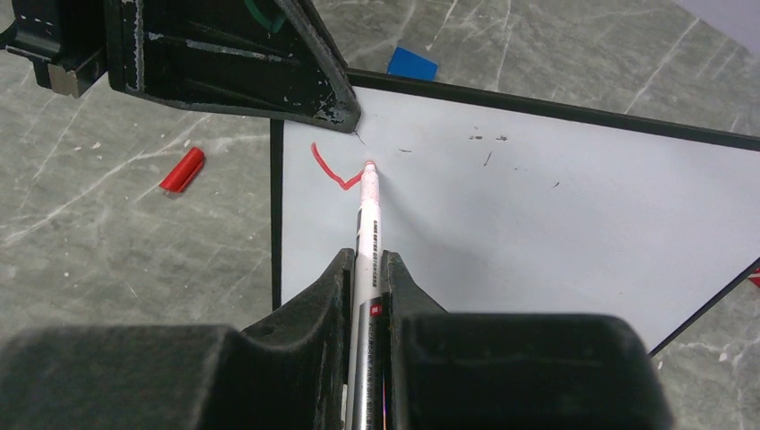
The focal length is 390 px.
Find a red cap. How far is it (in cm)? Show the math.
Pixel: (175, 183)
Edge pixels: (168, 190), (202, 152)
Span in the image = sqrt((202 - 168)**2 + (190 - 152)**2) = 51 px
True span ~ 3.9 cm
Depth = focal length * true span / span in the image = 390 * 3.9 / 51 = 29.8 cm
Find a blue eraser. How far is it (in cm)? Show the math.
Pixel: (410, 66)
Edge pixels: (391, 59), (435, 74)
Span in the image = sqrt((435 - 391)**2 + (74 - 59)**2) = 46 px
True span ~ 4.3 cm
Depth = focal length * true span / span in the image = 390 * 4.3 / 46 = 36.5 cm
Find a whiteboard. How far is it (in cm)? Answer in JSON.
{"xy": [555, 215], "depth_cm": 21.7}
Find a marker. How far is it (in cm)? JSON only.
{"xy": [365, 371], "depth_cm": 10.9}
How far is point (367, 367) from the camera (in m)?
0.11
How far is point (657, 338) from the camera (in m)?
0.30
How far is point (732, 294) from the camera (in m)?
0.40
